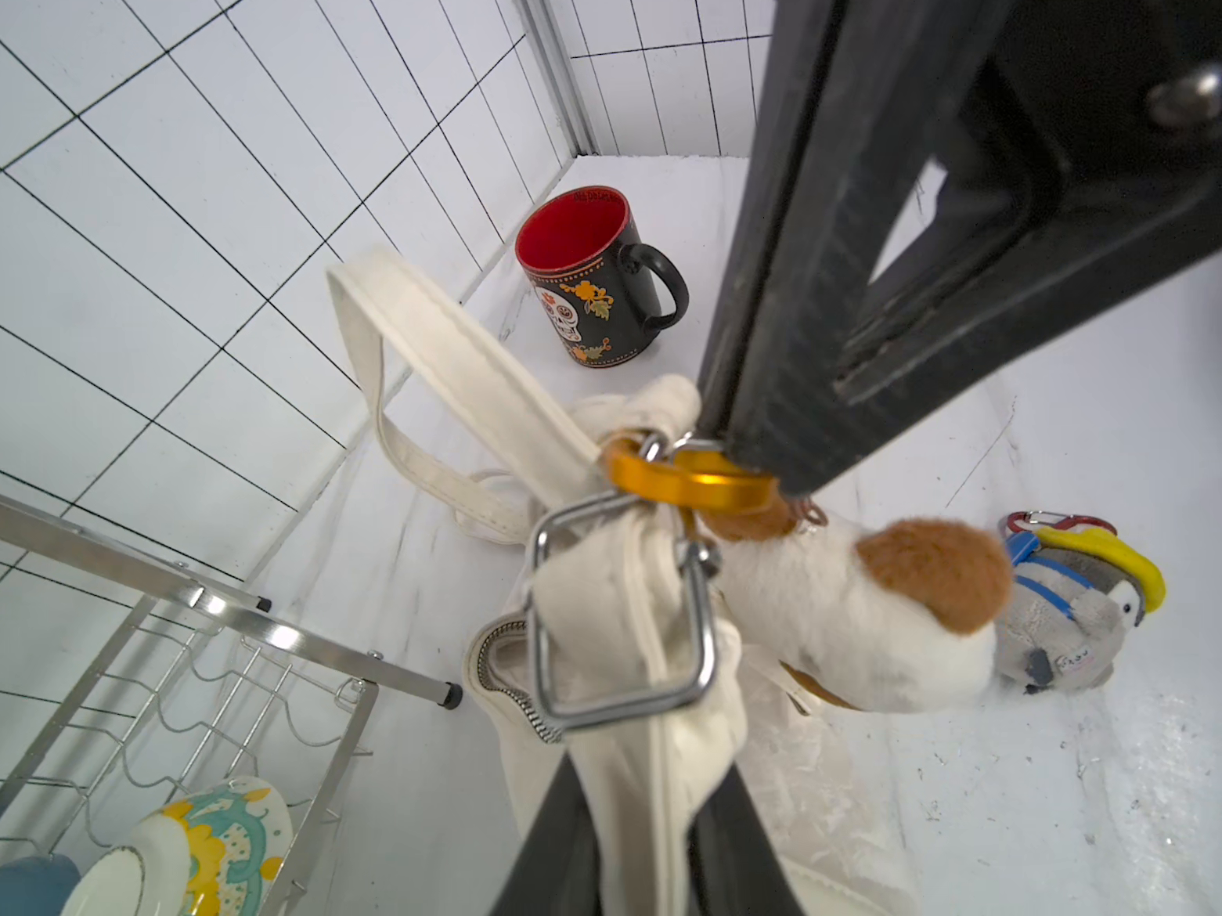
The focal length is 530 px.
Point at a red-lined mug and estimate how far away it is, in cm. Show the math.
Position in the image: (569, 232)
Edges: (546, 203), (647, 346)
Size in pixels = sqrt((647 - 546)^2 + (346 - 203)^2) = 175 px
Real size ≈ 14.7 cm
Distance = focal length * real size / size in pixels = 530 * 14.7 / 175 = 44.5 cm
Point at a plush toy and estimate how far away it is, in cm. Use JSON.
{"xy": [1086, 591], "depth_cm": 24.4}
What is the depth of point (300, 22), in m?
0.442
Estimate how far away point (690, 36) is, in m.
0.580
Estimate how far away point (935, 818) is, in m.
0.263
